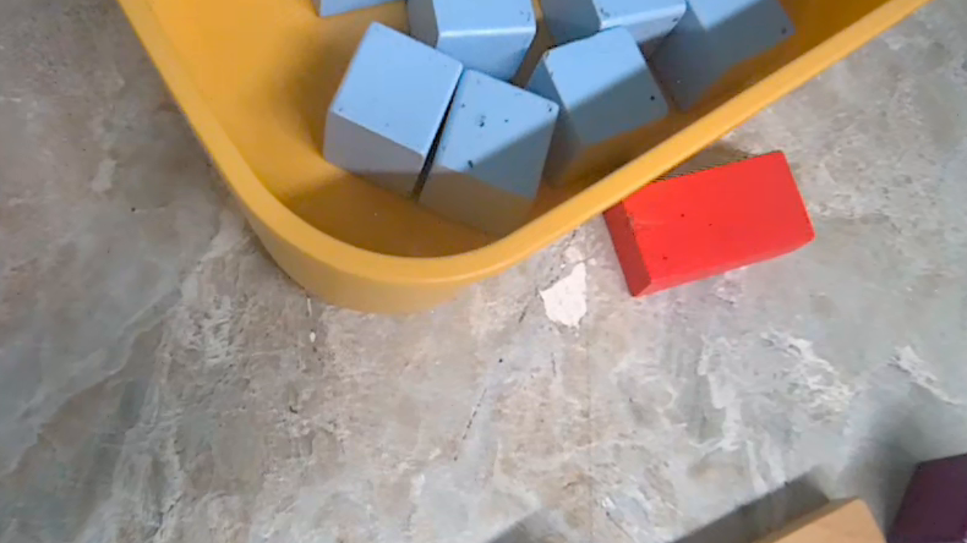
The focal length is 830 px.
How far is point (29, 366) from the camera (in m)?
0.226
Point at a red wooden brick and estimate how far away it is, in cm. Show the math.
Position in the image: (715, 220)
Edges: (616, 248), (799, 195)
Apparent size = sqrt((799 - 616)^2 + (248 - 195)^2) = 191 px
Actual size ≈ 6.3 cm
Depth = focal length * actual size / apparent size = 830 * 6.3 / 191 = 27.4 cm
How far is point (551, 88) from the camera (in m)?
0.247
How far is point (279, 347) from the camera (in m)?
0.239
